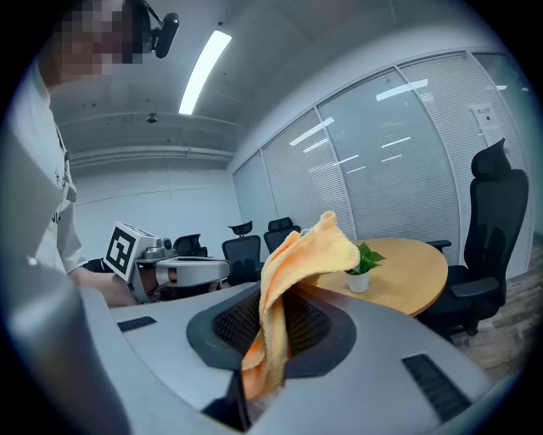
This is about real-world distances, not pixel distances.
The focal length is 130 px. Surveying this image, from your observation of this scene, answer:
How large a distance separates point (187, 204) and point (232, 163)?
134.4 centimetres

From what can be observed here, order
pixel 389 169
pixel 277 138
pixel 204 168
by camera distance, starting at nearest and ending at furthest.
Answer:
pixel 389 169
pixel 277 138
pixel 204 168

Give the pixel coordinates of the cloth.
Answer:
[273,321]

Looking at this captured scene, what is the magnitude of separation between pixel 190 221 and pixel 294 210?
1988 millimetres

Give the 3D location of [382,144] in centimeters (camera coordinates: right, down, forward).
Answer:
(105.0, -70.3, 91.9)

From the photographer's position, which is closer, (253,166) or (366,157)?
(366,157)

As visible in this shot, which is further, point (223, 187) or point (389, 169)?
point (223, 187)

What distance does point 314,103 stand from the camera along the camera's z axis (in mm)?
1277

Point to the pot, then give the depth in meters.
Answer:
[359, 279], 0.429 meters

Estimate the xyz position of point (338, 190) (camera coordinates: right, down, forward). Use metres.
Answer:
(0.724, -0.297, 1.316)

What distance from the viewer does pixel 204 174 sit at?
102.03 inches

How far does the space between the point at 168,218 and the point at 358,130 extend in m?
3.162

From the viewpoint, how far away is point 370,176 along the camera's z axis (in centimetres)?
106.5

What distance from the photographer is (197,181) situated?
2477mm

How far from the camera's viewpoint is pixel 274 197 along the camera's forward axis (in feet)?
6.620

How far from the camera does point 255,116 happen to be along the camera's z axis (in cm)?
203.7

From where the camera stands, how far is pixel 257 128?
6.749ft

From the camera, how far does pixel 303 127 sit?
147.4cm

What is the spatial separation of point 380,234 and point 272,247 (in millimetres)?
1286
